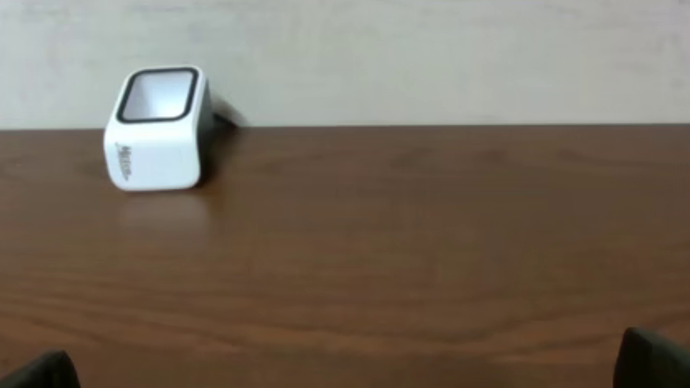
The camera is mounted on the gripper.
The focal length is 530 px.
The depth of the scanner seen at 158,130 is 18.7 in.
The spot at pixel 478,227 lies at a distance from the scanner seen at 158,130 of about 11.4 in.
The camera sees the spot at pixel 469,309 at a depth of 13.6 in.
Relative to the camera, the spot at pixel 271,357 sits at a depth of 12.5 in.
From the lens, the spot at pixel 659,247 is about 15.4 in away.
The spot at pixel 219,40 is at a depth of 22.7 in.
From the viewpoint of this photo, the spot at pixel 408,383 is 11.8 in away.
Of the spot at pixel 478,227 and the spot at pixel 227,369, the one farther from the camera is the spot at pixel 478,227.
